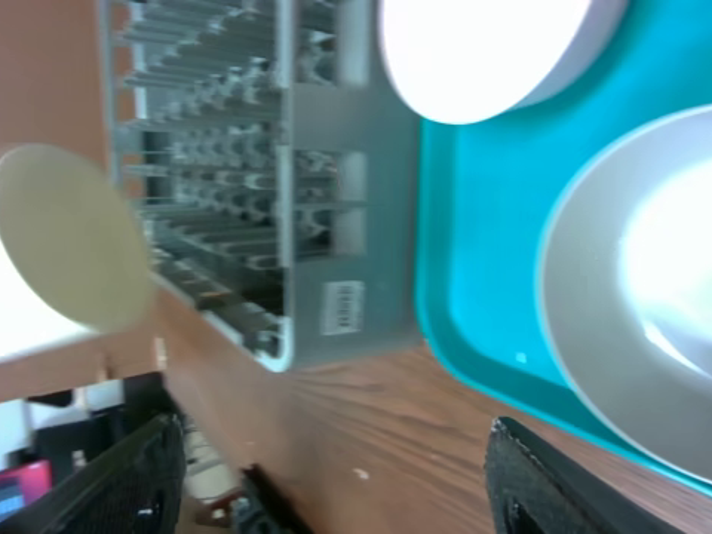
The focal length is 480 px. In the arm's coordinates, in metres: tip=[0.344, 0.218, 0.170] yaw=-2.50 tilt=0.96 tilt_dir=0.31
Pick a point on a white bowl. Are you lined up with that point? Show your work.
White bowl: pixel (482, 57)
Where the gripper would land if lowered straight down: (675, 311)
Error right in the image ≈ -0.079 m
Error up in the image ≈ 0.110 m
Image right, in the arm's axes = (cos(yaw), sin(yaw)) = (cos(-2.50), sin(-2.50)) = (-0.801, -0.598)
Image up, in the arm's axes = (-sin(yaw), cos(yaw)) = (0.598, -0.801)
Move = error right · image right + error up · image up = -0.079 · (-0.801, -0.598) + 0.110 · (0.598, -0.801) = (0.129, -0.041) m
Goal = tip + move = (0.344, 0.218) + (0.129, -0.041) = (0.473, 0.177) m
Distance to move = √(0.129² + (-0.041)²) = 0.135 m
Lined up (within 0.02 m)? 0.135 ≥ 0.02, so no
